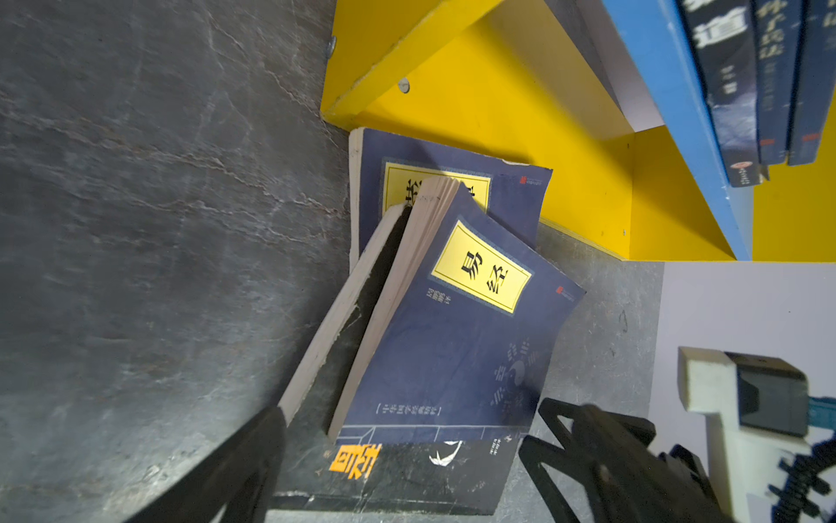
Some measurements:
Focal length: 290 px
The TCP reaches the black book seen at x=408, y=475 after a tool-frame translation of 0.8 cm to the left, 10.7 cm down and 4.5 cm forward.
